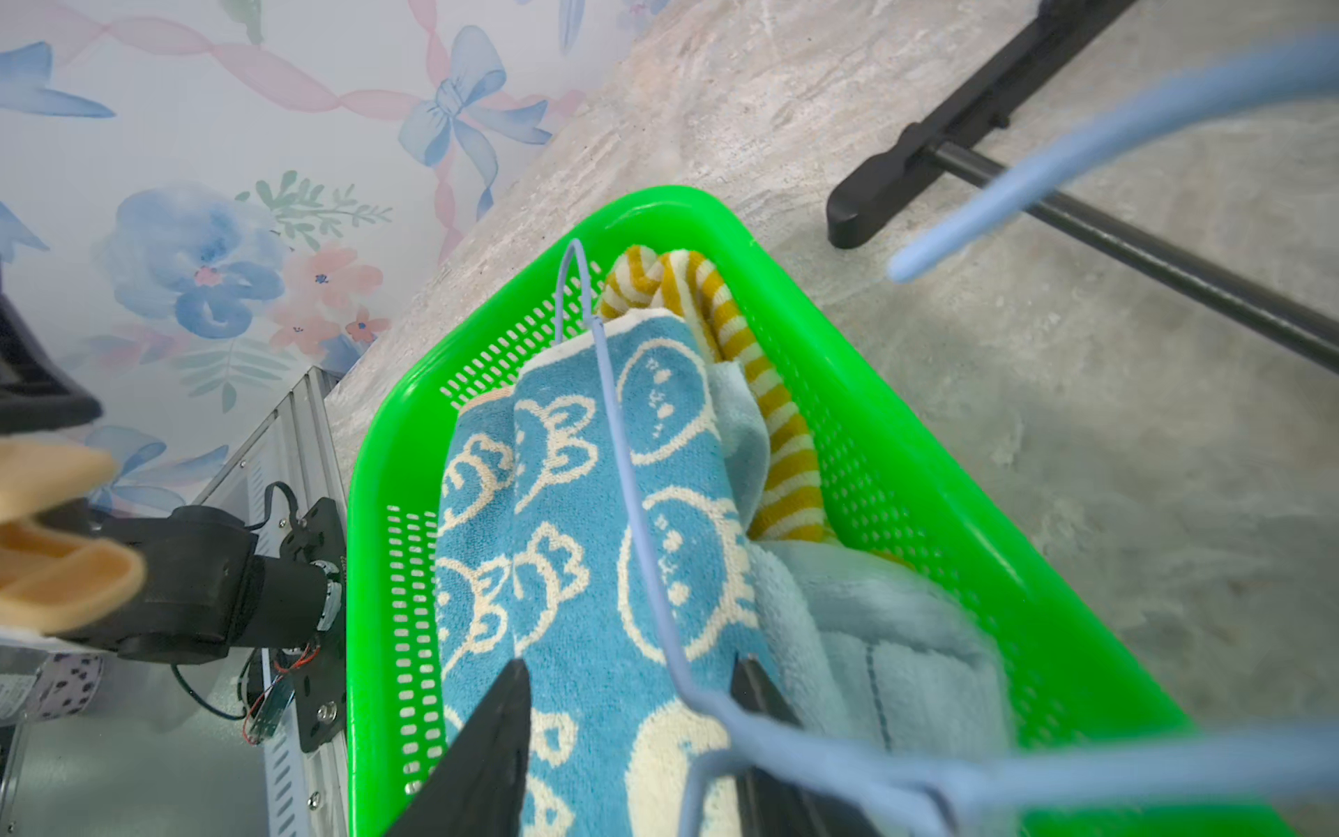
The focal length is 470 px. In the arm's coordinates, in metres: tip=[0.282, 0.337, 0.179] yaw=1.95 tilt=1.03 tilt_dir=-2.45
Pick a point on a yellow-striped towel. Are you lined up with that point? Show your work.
Yellow-striped towel: at (676, 283)
Spot straight below the gripper: (709, 688)
Gap right in the image: about -0.016 m
Gap up in the image: about 0.162 m
Image right, in the arm's axes = (cos(yaw), sin(yaw)) = (cos(1.95), sin(1.95)) = (-0.370, 0.929)
Image up, in the arm's axes = (-sin(yaw), cos(yaw)) = (-0.929, -0.370)
Move = gap right * image right + gap up * image up = -0.016 * (-0.370, 0.929) + 0.162 * (-0.929, -0.370) = (-0.145, -0.075) m
New position = tip + move = (0.282, 0.337) + (-0.145, -0.075) = (0.137, 0.262) m
Length of the move = sqrt((-0.145)^2 + (-0.075)^2) = 0.163 m
Lined up (within 0.02 m)? 0.163 >= 0.02, so no
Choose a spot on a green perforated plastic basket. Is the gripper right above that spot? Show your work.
Green perforated plastic basket: at (904, 501)
Spot straight below the gripper: (709, 688)
Gap right in the image: about 0.059 m
Gap up in the image: about 0.051 m
Image right, in the arm's axes = (cos(yaw), sin(yaw)) = (cos(1.95), sin(1.95)) = (-0.370, 0.929)
Image up, in the arm's axes = (-sin(yaw), cos(yaw)) = (-0.929, -0.370)
Move = gap right * image right + gap up * image up = 0.059 * (-0.370, 0.929) + 0.051 * (-0.929, -0.370) = (-0.069, 0.036) m
New position = tip + move = (0.282, 0.337) + (-0.069, 0.036) = (0.213, 0.373) m
Length of the move = sqrt((-0.069)^2 + 0.036^2) = 0.078 m
Lined up (within 0.02 m)? 0.078 >= 0.02, so no
